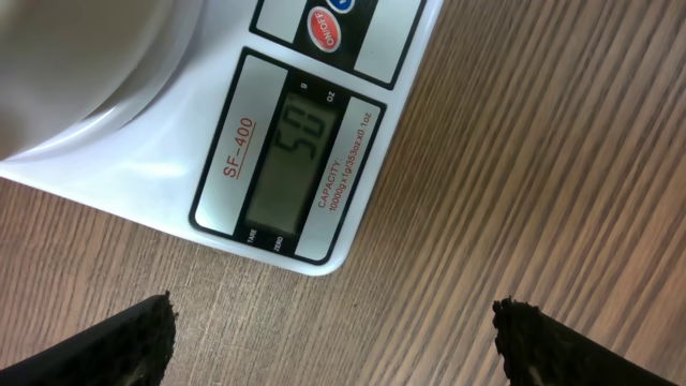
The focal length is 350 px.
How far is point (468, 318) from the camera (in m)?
0.162
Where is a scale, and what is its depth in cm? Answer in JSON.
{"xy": [239, 166], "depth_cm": 12.7}
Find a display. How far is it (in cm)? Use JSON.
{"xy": [292, 166], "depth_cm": 13.0}
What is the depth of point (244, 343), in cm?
15.9
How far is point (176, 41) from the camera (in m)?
0.114
